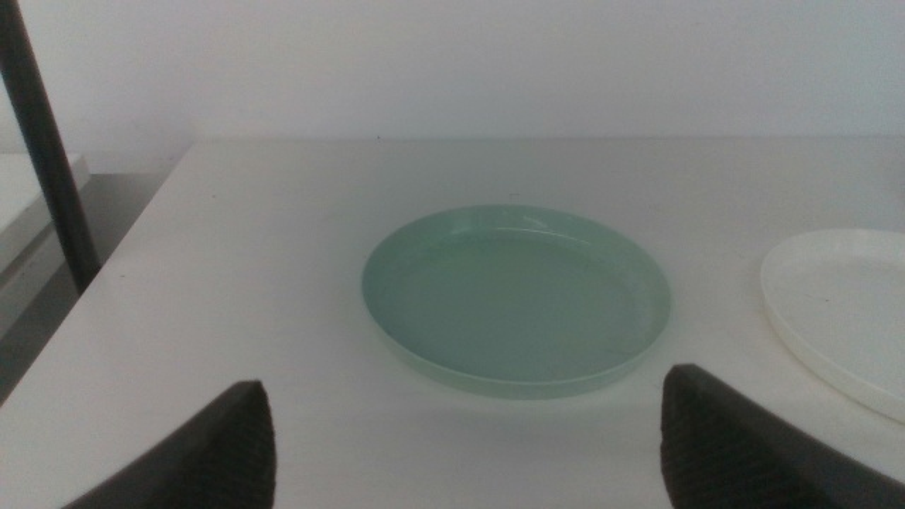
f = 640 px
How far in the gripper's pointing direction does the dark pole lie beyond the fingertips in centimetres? 27.2 centimeters.
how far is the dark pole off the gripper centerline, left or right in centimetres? Left by 24.0 centimeters.
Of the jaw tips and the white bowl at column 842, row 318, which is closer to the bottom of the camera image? The jaw tips.
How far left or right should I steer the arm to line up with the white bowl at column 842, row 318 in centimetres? Right by 23.5 centimeters.
